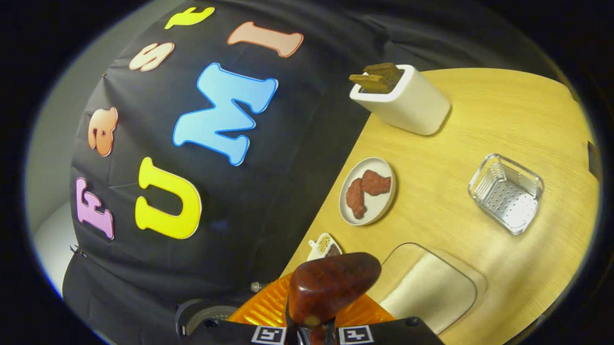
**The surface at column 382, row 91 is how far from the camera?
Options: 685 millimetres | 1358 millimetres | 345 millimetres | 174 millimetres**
345 millimetres

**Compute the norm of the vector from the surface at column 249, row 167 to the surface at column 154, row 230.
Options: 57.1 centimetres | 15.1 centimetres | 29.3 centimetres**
57.1 centimetres

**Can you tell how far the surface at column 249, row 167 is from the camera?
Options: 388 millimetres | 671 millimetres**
671 millimetres

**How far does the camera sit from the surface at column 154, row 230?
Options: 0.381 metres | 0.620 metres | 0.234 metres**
0.620 metres

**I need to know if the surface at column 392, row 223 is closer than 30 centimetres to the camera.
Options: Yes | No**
No

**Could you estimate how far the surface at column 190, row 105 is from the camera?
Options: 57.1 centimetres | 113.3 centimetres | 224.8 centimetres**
57.1 centimetres

